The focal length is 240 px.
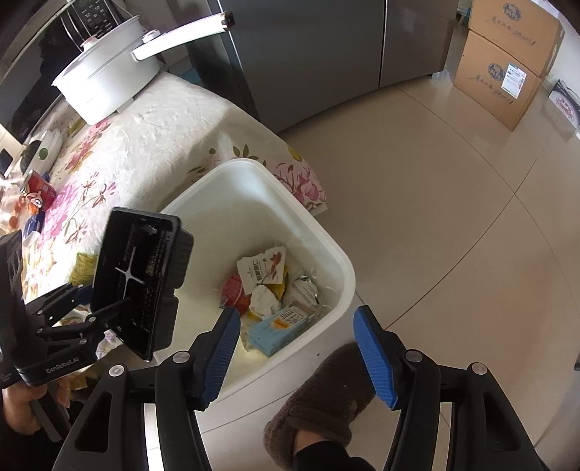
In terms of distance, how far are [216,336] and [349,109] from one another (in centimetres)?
72.7

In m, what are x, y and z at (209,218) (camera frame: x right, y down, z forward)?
(-0.114, -0.025, 0.322)

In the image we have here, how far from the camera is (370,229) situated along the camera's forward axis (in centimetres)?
49.0

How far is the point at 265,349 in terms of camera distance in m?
0.341

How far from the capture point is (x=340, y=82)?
52.4 centimetres

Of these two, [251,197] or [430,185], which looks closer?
[251,197]

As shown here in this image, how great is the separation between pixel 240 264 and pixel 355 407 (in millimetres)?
342

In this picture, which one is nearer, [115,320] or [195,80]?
[115,320]

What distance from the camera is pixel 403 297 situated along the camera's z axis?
16.82 inches

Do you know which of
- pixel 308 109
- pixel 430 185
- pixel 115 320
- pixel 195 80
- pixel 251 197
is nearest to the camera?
pixel 115 320

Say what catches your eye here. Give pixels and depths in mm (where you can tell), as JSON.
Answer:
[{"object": "white bin", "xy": [280, 211]}, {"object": "brown fuzzy slipper", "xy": [322, 398], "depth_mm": 321}]

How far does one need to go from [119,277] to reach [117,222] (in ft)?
0.163

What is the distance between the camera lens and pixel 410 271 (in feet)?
1.455

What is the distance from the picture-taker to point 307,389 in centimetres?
35.1

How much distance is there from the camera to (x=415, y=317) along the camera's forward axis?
40.7cm

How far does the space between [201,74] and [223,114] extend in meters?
0.644

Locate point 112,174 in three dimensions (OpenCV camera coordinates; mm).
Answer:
(-244, -88, 251)

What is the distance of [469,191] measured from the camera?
0.486 meters
